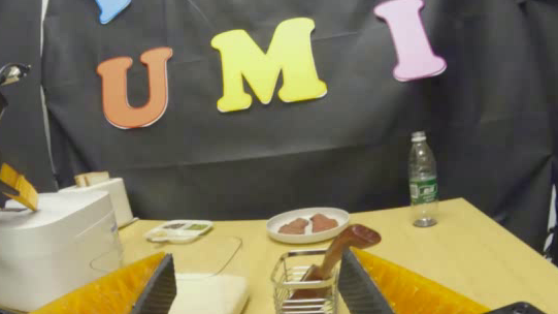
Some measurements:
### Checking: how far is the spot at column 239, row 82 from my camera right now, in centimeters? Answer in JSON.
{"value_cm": 104.5}

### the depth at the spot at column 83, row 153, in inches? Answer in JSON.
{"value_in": 43.5}

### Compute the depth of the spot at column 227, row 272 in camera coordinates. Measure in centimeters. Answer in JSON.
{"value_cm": 60.4}

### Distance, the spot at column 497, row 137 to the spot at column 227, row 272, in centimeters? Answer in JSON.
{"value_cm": 89.0}

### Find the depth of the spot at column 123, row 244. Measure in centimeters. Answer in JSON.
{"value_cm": 80.0}

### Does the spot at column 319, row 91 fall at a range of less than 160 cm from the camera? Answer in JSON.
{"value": true}

